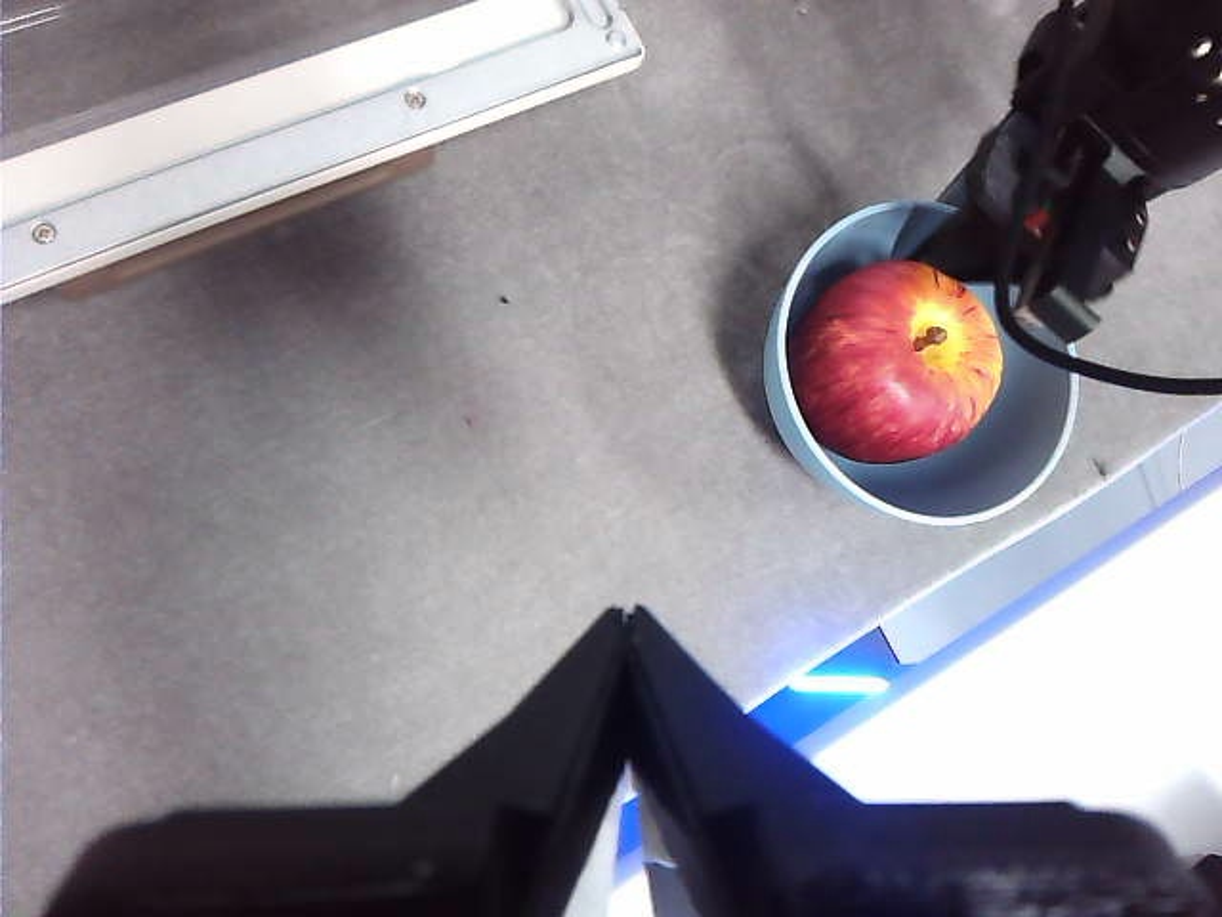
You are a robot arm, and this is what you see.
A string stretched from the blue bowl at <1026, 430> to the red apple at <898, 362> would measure 7 cm.
